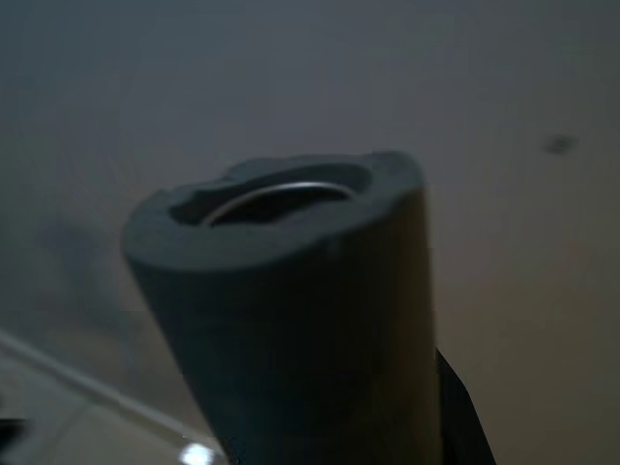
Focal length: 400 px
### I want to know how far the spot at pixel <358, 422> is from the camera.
About 6.4 cm.

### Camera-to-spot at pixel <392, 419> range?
About 6.7 cm.

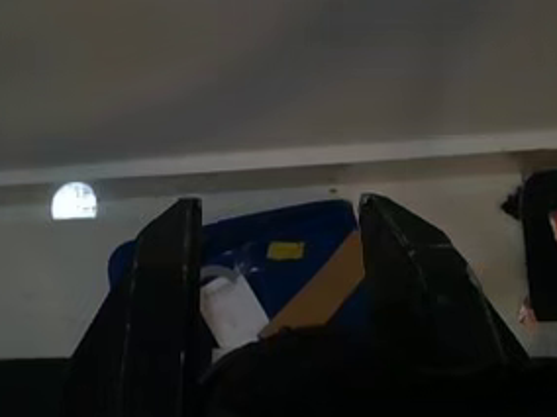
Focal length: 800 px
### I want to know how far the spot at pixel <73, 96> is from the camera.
About 52.5 cm.

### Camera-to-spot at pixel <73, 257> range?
About 75.8 cm.

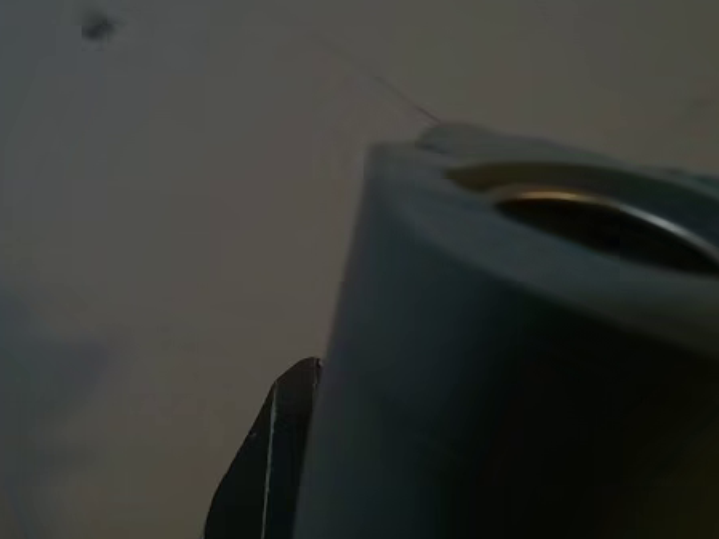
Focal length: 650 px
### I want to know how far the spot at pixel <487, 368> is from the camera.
About 9.3 cm.

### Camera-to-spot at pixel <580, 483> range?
About 9.1 cm.

